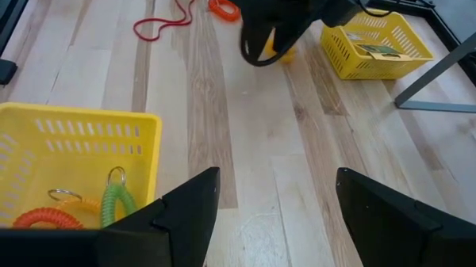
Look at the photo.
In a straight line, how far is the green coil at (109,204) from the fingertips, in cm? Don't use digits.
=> fifteen centimetres
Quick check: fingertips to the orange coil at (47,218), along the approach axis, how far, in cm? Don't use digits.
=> five centimetres
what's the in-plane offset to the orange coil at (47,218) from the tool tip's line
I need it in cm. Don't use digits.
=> left by fifteen centimetres, then down by six centimetres
